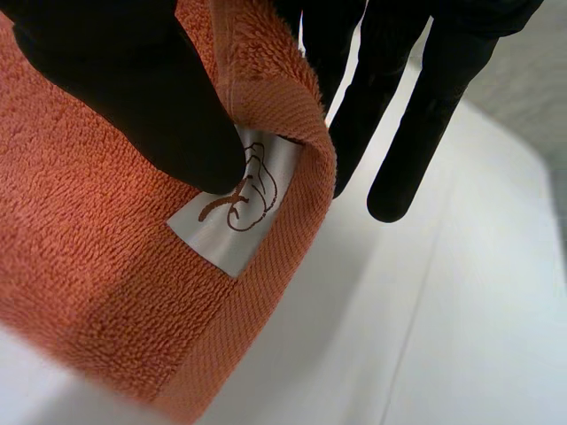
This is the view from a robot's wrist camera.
### Looking at this photo, what's the depth of point (407, 312)? Use a full sentence.
The camera is separated from point (407, 312) by 20.9cm.

### Roughly how far is point (453, 382) from point (407, 312) in the actual scene? Use a full sentence.
The 3D distance between point (453, 382) and point (407, 312) comes to 4.6cm.

### Distance of point (42, 382) from the lens? Use a full sentence.
The distance between the lens and point (42, 382) is 12.4cm.

### please estimate depth for point (453, 382)
Use a full sentence.
Point (453, 382) appears at a camera distance of 20.1cm.

### How far does the camera sit from point (391, 280)? Use a full sentence.
The depth of point (391, 280) is 21.7cm.

